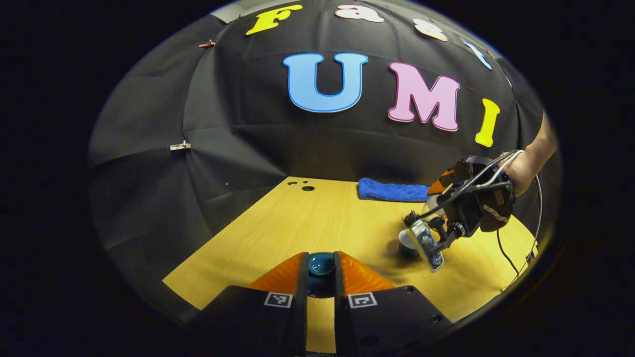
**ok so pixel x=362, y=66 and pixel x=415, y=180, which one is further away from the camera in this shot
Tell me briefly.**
Pixel x=415, y=180, by depth.

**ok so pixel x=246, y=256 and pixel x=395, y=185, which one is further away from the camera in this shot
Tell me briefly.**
Pixel x=395, y=185, by depth.

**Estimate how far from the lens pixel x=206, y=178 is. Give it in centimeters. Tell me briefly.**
I'd say 59.0 centimeters.

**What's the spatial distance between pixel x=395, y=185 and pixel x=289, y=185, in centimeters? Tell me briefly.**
Looks like 48.0 centimeters.

